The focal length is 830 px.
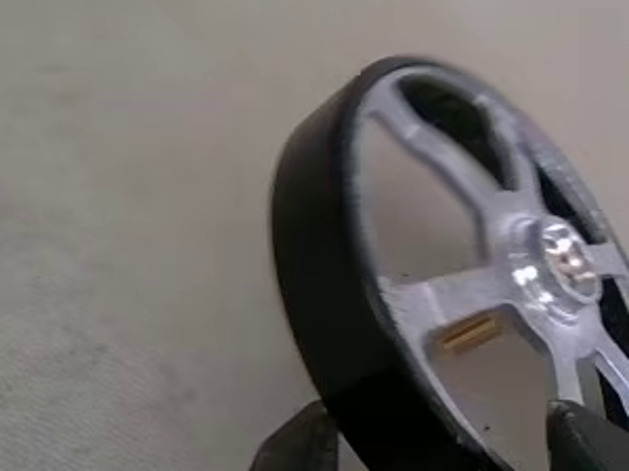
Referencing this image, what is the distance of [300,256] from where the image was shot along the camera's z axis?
96 millimetres

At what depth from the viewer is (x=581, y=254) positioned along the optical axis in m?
0.122

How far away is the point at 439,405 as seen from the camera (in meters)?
0.087

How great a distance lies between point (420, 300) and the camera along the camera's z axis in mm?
97

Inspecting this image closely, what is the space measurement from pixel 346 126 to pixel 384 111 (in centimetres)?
1.4

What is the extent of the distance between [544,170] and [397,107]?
0.032m

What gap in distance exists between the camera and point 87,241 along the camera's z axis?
13.4 cm

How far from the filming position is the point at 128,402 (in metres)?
0.120

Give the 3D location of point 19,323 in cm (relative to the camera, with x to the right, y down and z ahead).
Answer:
(-4.3, 1.3, 12.2)

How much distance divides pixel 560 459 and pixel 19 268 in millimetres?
85

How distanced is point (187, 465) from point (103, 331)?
0.97 inches

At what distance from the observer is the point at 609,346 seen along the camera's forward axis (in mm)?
118

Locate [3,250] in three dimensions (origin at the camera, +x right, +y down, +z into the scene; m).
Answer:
(-0.047, 0.002, 0.128)

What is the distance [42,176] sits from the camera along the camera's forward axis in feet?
0.456

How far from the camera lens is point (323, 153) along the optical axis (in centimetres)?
10.0

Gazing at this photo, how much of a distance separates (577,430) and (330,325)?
0.029 m

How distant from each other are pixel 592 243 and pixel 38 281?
88 mm

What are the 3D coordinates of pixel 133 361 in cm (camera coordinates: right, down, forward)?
(-2.7, 1.9, 12.4)
